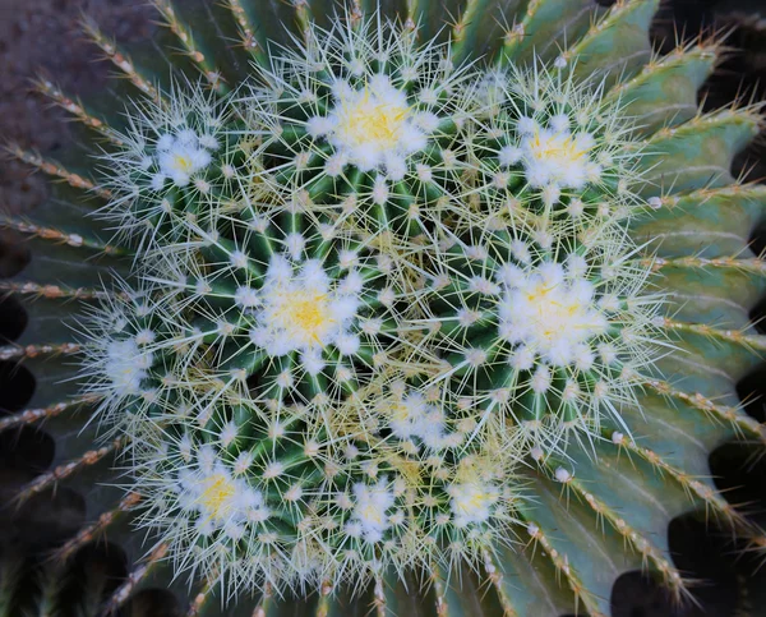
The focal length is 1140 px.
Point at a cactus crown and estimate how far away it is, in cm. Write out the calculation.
Pixel: (369, 305)
Opposite edges: (144, 515), (599, 91)
Size in pixels = √((599 − 144)² + (515 − 91)²) = 622 px
Physical size ≈ 30.0 cm
Depth = focal length × physical size ÷ size in pixels = 1140 × 30.0 ÷ 622 = 55.0 cm
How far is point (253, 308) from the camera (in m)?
0.531
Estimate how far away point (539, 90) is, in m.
0.586
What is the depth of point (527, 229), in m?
0.542
